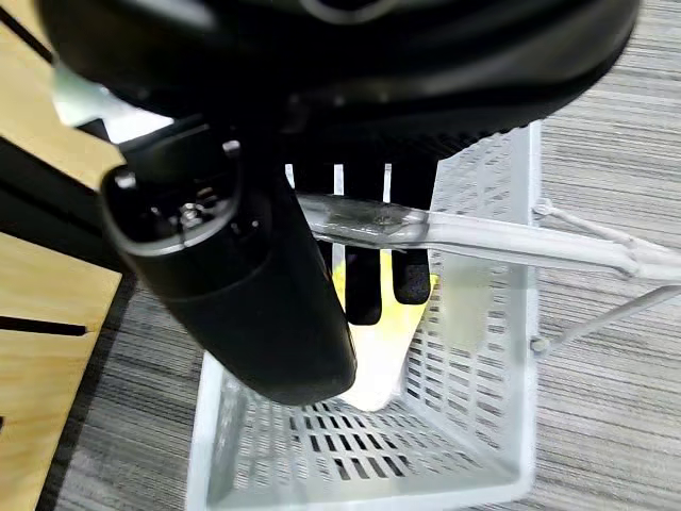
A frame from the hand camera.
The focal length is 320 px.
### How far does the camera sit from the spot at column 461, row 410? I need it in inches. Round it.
~11 inches.

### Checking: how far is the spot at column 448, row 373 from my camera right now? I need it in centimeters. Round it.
~30 centimeters.

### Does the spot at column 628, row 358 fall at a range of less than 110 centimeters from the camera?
Yes.

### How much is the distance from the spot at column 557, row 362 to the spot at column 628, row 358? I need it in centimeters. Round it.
~10 centimeters.

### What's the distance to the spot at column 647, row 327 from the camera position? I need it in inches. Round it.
~20 inches.

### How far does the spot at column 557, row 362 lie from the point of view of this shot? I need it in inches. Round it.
~20 inches.

